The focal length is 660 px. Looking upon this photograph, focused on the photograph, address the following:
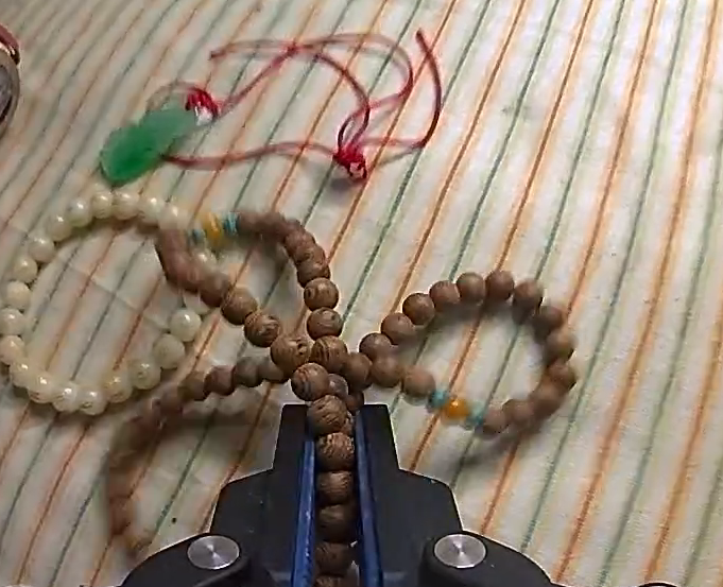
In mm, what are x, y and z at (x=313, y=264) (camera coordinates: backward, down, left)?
(-142, -6, 10)

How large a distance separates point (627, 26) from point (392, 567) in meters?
0.159

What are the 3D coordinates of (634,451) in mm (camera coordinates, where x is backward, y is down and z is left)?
(-130, 35, -59)

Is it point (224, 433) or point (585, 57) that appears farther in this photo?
point (585, 57)

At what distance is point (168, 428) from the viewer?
144 mm

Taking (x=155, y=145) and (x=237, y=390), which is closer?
(x=237, y=390)

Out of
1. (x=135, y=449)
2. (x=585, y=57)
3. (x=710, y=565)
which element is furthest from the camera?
(x=585, y=57)

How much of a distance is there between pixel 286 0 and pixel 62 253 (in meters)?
0.099

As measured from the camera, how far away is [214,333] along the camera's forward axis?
15.0 centimetres

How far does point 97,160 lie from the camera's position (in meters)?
0.172

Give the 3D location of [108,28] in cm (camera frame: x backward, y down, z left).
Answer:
(-18.9, -8.6, 8.2)

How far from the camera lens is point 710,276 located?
140 mm

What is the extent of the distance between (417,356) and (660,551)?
7.0 cm

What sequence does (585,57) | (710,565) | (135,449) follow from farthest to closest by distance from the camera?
1. (585,57)
2. (135,449)
3. (710,565)

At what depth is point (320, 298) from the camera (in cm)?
13.7

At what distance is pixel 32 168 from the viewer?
17.5 cm

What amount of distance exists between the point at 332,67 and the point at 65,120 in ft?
0.271

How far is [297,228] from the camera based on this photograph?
0.497ft

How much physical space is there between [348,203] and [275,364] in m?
0.046

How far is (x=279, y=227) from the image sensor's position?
0.504ft

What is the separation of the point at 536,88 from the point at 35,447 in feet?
0.520

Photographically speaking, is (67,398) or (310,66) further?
(310,66)

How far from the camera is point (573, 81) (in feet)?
0.532
